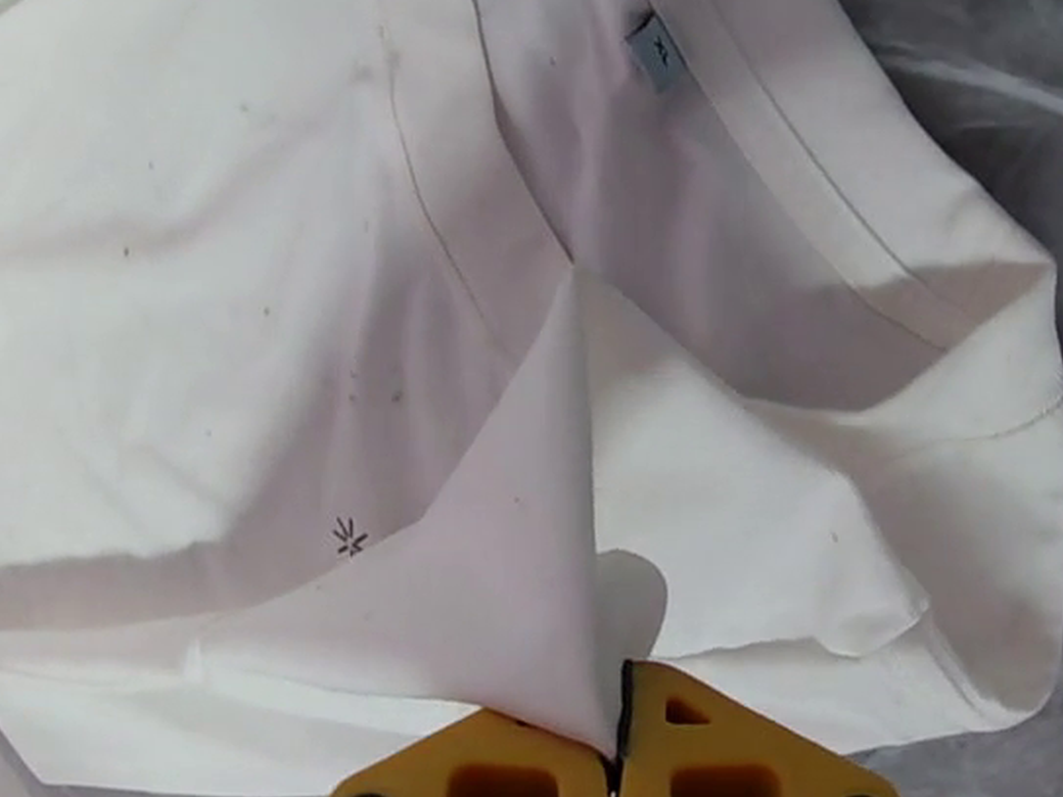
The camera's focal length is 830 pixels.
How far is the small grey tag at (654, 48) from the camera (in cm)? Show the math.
Physical size ~ 1.4 cm
Endpoints: (641, 26), (675, 84)
Size in the image = sqrt((675 - 641)**2 + (84 - 26)**2) = 67 px
Distance = focal length * physical size / size in the image = 830 * 1.4 / 67 = 17.3 cm
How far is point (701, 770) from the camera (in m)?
0.067
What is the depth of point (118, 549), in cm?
28.3
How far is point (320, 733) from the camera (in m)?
0.264
